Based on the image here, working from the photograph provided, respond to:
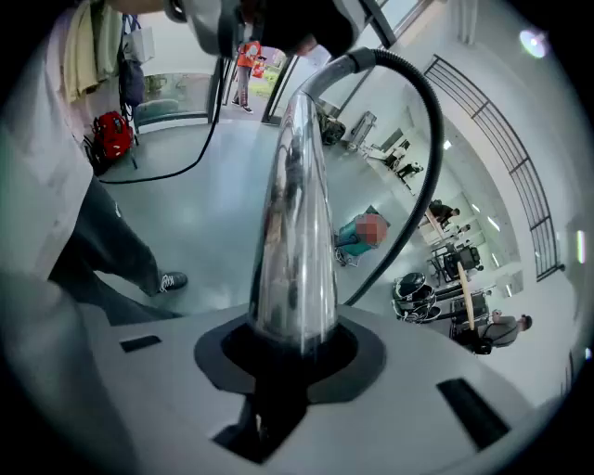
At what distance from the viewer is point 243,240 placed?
98.9cm

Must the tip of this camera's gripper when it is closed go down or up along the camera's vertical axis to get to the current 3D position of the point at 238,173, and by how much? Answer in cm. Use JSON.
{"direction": "up", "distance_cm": 62.3}

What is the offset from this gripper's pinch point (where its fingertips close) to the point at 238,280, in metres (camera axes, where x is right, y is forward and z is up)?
(-0.340, 0.742, -0.261)

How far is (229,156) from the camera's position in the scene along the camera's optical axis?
4.383 feet

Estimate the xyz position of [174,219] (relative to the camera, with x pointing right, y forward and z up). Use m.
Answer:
(-0.834, 0.824, 0.090)

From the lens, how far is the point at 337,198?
1803 mm

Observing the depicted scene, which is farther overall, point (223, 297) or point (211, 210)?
point (211, 210)

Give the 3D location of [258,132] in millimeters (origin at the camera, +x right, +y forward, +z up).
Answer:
(-514, 1824, 1503)

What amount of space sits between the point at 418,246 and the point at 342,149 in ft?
9.654

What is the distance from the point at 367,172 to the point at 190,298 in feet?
12.966

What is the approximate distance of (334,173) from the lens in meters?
2.178

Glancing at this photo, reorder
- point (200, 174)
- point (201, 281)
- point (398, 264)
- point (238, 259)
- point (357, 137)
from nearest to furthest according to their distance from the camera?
1. point (201, 281)
2. point (238, 259)
3. point (200, 174)
4. point (398, 264)
5. point (357, 137)

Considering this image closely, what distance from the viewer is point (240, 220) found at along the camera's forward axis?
41.47 inches

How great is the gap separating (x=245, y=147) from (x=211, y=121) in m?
0.737

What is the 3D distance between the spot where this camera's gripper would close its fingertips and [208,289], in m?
0.853

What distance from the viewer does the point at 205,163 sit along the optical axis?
1157 mm

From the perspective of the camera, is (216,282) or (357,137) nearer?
(216,282)

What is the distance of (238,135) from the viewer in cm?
158.3

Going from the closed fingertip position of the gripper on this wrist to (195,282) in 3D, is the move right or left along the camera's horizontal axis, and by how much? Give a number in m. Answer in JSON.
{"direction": "left", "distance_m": 0.575}

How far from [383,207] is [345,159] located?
1353 mm

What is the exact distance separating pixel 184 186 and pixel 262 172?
0.779m

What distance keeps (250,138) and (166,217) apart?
1.478 meters

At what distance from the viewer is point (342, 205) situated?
177.7 cm

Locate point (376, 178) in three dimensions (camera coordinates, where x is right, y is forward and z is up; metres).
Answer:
(2.188, 3.238, 1.403)

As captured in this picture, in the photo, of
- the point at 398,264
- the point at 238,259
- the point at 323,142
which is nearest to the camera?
the point at 238,259

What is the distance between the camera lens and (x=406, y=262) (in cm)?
194.2

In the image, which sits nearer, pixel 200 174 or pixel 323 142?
pixel 200 174
